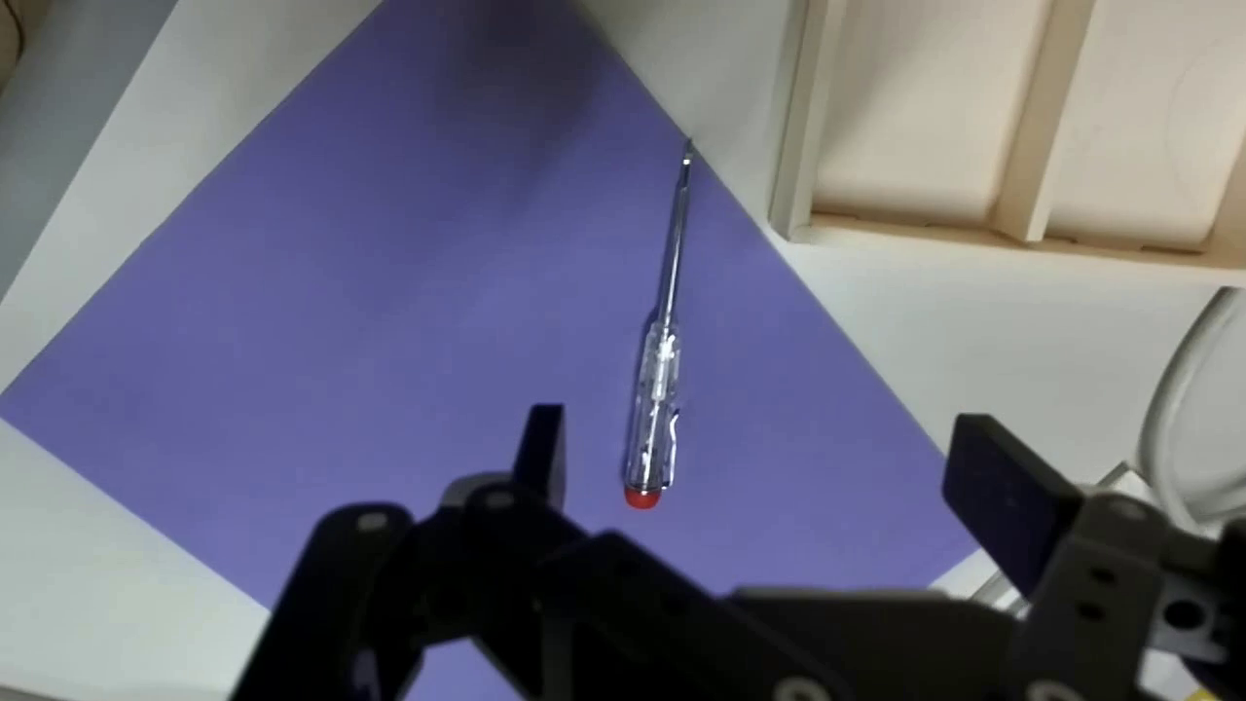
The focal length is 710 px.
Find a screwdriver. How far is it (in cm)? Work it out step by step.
Pixel: (655, 412)
Edges: (643, 508), (690, 139)
Span in pixels = sqrt((690 - 643)**2 + (508 - 139)**2) = 372 px
Real span ~ 14.5 cm
Depth = focal length * real span / span in pixels = 710 * 14.5 / 372 = 27.7 cm
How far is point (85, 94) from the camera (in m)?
0.237
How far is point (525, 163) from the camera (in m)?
0.254
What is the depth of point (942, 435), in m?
0.305
